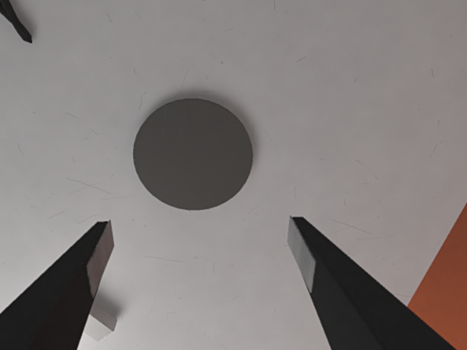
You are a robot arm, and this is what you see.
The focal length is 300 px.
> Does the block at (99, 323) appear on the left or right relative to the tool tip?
Pretty sure it's left.
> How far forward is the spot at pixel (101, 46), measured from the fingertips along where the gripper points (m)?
The spot at pixel (101, 46): 0.112 metres.
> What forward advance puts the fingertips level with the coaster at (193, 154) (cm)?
Looks like 10.7 centimetres.
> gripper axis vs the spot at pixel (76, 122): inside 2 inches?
no
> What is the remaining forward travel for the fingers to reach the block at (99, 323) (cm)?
Roughly 10.5 centimetres ahead of the tips.
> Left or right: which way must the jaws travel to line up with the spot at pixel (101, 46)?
Left, I think.
